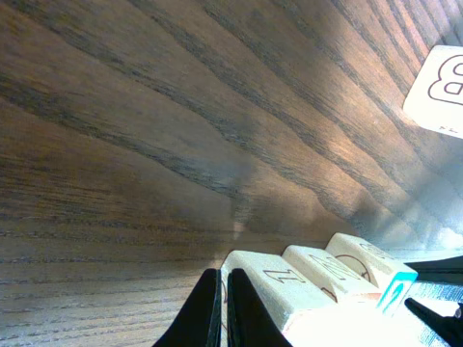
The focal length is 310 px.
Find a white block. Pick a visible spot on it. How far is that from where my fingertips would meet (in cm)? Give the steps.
Where the fingertips would meet: pixel (219, 285), depth ≈ 9.5 cm
White block: pixel (339, 280), depth ≈ 11.4 cm
Forward = object depth - fingertip depth = 11.4 - 9.5 = 1.9 cm
Right of the fingertips ≈ 4.3 cm
Down from the fingertips ≈ 0.5 cm
Total distance = sqrt(forward^2 + right^2 + down^2) = sqrt(1.9^2 + 4.3^2 + 0.5^2) = 4.7 cm
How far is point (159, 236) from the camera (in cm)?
8.8
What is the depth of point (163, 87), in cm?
7.1
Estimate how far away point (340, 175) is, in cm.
12.9
